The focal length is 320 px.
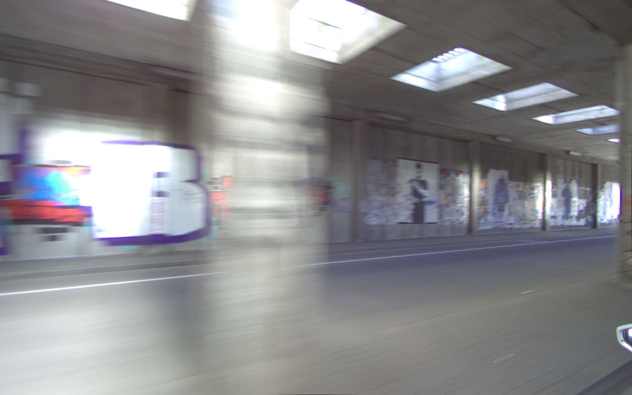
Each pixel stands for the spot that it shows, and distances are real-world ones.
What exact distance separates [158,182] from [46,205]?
2523 mm

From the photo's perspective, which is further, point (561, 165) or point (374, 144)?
point (561, 165)

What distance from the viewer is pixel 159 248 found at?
8944 millimetres

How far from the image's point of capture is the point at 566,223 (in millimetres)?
21771

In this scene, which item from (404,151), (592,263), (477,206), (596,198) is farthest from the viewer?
(596,198)

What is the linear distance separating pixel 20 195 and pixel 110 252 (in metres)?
2.28

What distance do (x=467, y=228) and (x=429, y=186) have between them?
3.32m

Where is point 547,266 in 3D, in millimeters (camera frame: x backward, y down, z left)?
(-7836, 1548, -5547)

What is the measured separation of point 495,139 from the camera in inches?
670

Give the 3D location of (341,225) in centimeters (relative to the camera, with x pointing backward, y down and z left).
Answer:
(-1235, 94, -87)

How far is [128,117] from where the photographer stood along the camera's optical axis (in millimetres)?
8765

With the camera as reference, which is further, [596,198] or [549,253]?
[596,198]

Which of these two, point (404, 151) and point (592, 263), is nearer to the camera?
point (592, 263)

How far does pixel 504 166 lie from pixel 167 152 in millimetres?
17095

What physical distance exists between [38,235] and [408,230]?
12436mm

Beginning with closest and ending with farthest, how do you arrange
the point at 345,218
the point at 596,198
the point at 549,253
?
the point at 549,253 → the point at 345,218 → the point at 596,198

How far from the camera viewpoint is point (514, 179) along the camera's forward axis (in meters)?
18.4

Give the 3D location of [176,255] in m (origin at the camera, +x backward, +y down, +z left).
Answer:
(-8.42, 1.40, 3.70)

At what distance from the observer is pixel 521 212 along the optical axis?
18.8 m

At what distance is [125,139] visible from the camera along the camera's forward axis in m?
8.72

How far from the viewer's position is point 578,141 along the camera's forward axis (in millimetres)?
18593

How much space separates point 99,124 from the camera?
8422 millimetres

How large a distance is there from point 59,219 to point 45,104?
269 centimetres
